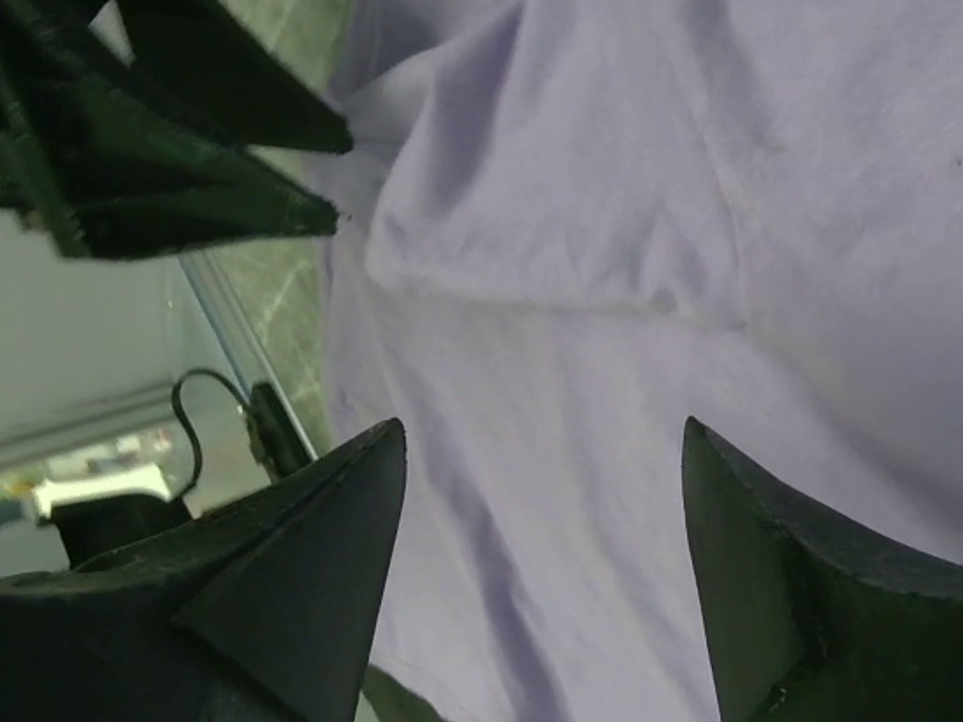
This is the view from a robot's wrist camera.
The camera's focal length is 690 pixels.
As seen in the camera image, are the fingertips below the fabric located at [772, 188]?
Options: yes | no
yes
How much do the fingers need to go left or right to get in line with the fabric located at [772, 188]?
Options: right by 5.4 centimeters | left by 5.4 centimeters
right by 5.4 centimeters
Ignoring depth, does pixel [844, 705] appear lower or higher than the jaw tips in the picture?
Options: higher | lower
lower
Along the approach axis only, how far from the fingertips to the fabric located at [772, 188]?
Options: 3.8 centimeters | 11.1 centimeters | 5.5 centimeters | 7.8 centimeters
5.5 centimeters
